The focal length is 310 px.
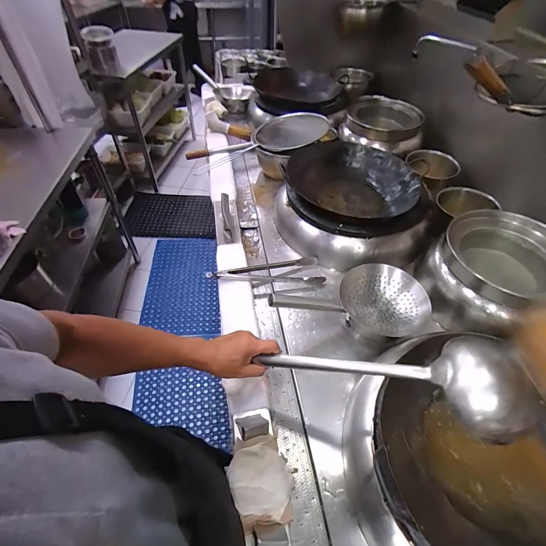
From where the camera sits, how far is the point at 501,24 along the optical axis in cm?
103.9

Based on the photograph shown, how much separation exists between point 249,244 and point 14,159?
124.3cm

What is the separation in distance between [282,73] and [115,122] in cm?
124.4

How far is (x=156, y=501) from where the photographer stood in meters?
0.236

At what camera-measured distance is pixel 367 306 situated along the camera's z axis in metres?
0.874

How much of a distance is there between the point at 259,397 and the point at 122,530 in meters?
0.513

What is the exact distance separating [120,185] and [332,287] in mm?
2281

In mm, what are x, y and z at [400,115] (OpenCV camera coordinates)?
(588, -726, 1422)

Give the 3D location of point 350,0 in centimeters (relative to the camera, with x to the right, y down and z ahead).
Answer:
(38.8, -137.4, 155.8)

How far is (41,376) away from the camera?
223 mm

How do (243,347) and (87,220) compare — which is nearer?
(243,347)

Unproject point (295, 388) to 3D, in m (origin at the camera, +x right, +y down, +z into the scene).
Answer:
(0.056, 0.283, 0.756)

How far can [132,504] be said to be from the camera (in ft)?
0.693

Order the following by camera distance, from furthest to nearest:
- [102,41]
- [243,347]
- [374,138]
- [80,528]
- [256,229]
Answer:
[102,41] → [374,138] → [256,229] → [243,347] → [80,528]

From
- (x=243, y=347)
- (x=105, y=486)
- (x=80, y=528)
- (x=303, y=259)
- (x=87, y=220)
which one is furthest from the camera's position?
(x=87, y=220)

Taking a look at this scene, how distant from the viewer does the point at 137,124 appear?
7.217ft

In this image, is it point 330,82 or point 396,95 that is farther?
point 330,82

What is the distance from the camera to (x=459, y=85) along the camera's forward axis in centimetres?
123.6

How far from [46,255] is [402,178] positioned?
148.8 cm

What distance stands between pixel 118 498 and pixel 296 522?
0.534m

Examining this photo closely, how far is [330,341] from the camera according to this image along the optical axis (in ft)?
2.741

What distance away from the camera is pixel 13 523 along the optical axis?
149mm

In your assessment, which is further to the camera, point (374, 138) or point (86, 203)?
point (86, 203)
